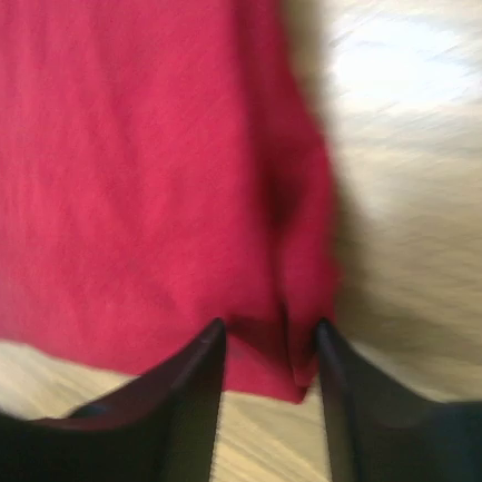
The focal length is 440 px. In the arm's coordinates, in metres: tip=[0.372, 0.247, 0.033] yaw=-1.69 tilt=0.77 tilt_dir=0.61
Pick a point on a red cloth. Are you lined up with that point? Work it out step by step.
Red cloth: pixel (129, 175)
Where the gripper would land if lowered straight down: (269, 327)
Offset right in the image ≈ -0.053 m
Offset up in the image ≈ 0.049 m
Image right, in the arm's axes = (cos(yaw), sin(yaw)) = (cos(-1.69), sin(-1.69)) = (-0.119, -0.993)
Image up, in the arm's axes = (-sin(yaw), cos(yaw)) = (0.993, -0.119)
Move = offset right × image right + offset up × image up = -0.053 × (-0.119, -0.993) + 0.049 × (0.993, -0.119) = (0.055, 0.047) m
Goal = tip + move = (0.372, 0.247) + (0.055, 0.047) = (0.427, 0.294) m
Length of the move = √(0.055² + 0.047²) = 0.072 m
Lined up (within 0.02 m)? 0.072 ≥ 0.02, so no
